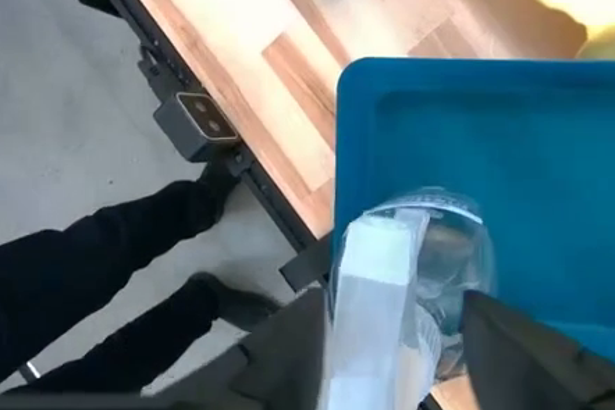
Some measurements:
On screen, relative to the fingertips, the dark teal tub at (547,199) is higher.
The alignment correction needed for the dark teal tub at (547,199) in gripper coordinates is 12.9 centimetres to the right and 3.7 centimetres down.
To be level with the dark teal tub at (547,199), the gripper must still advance 21.6 centimetres.
